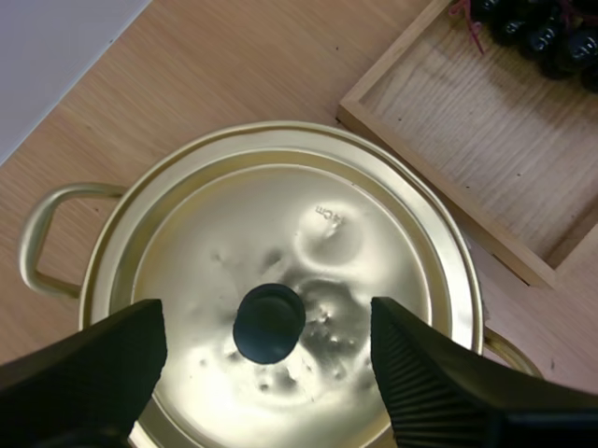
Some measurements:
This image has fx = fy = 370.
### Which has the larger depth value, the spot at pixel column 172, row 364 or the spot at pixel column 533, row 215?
spot at pixel column 533, row 215

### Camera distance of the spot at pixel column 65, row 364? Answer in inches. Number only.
2.8

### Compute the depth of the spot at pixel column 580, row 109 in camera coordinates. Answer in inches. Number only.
8.6

